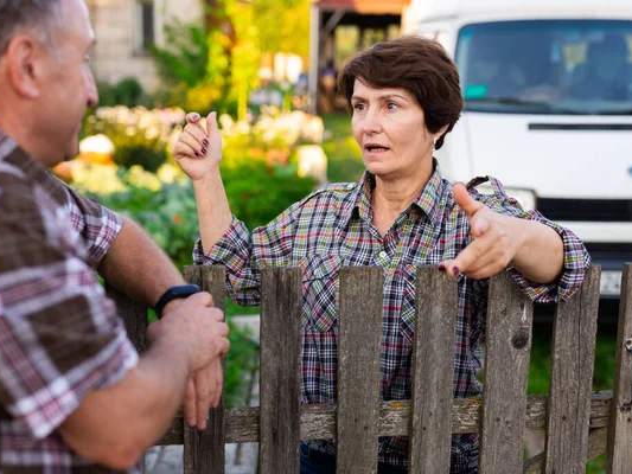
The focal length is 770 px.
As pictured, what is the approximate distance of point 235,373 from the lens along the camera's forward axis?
4.21 metres

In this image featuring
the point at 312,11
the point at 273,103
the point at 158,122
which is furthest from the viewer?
the point at 312,11

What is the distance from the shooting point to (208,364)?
1496 millimetres

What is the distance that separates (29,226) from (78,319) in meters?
0.15

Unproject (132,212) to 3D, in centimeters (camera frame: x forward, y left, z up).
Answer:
(671, 160, 21)

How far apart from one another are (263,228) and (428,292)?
586 millimetres

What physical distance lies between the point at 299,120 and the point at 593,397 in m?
8.94

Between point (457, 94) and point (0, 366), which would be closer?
point (0, 366)

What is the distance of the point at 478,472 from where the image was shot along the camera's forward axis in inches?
82.6

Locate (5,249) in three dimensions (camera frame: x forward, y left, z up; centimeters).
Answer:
(107, 43, -2)

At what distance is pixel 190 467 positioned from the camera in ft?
6.44

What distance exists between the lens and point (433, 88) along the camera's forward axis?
7.21 ft

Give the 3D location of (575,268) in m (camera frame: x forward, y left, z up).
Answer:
(1.87, -0.63, -0.08)

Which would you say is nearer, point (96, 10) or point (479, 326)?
point (479, 326)

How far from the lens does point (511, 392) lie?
80.8 inches

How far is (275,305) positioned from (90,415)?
827mm

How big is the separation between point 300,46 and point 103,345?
90.4ft

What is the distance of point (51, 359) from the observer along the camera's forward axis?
3.51ft

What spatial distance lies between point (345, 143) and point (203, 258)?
46.5 ft

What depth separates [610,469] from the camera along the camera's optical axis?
221 centimetres

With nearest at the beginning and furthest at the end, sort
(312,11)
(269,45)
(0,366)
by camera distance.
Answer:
(0,366)
(312,11)
(269,45)

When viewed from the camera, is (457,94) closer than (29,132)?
No

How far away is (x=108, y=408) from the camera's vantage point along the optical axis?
1.13 meters
